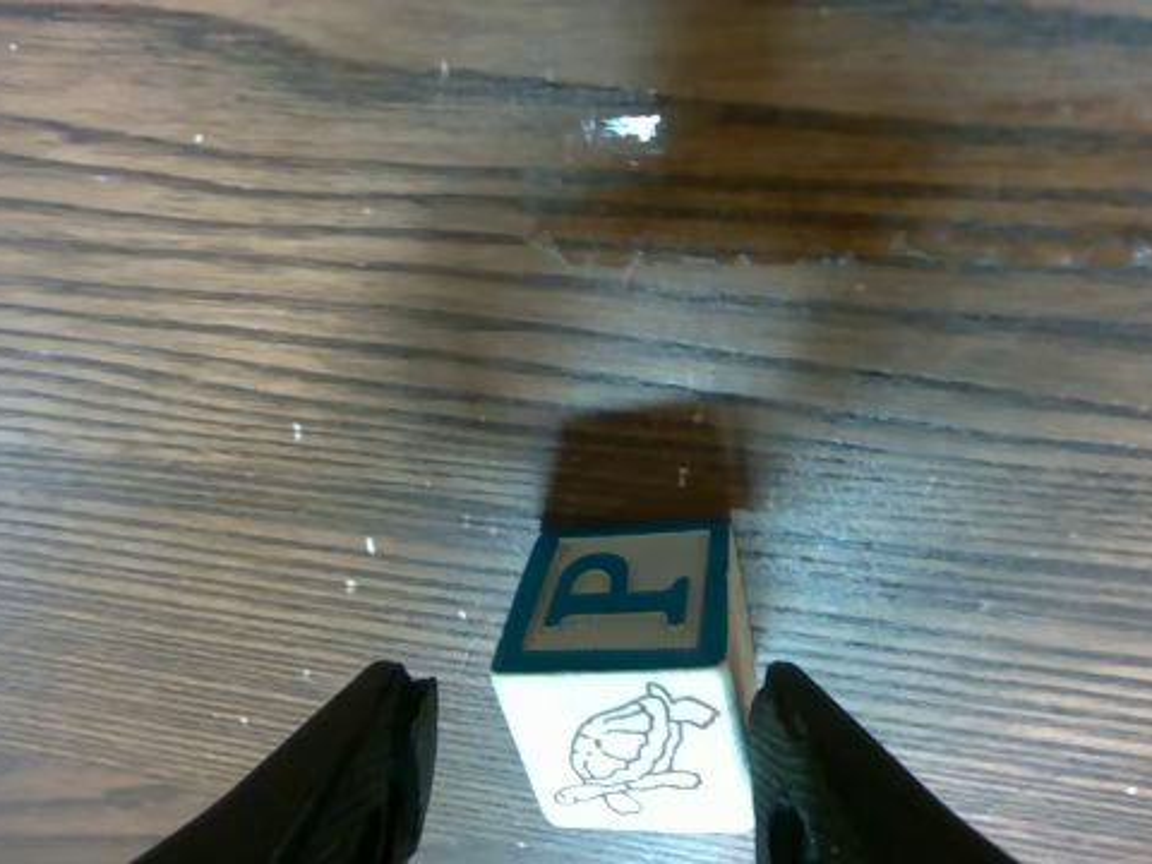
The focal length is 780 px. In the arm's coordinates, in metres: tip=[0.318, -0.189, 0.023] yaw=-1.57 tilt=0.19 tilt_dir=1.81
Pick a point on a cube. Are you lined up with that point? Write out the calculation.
Cube: at (622, 663)
Spot straight below the gripper: (557, 706)
Error right in the picture ≈ 0.008 m
Error up in the picture ≈ 0.007 m
Picture right, in the arm's axes = (cos(yaw), sin(yaw)) = (cos(-1.57), sin(-1.57)) = (0.001, -1.000)
Picture up, in the arm's axes = (-sin(yaw), cos(yaw)) = (1.000, 0.001)
Move = error right × picture right + error up × picture up = 0.008 × (0.001, -1.000) + 0.007 × (1.000, 0.001) = (0.007, -0.008) m
Goal = tip + move = (0.318, -0.189) + (0.007, -0.008) = (0.325, -0.197) m
Length of the move = √(0.007² + (-0.008)²) = 0.011 m
Lined up (within 0.02 m)? 0.011 < 0.02, so yes
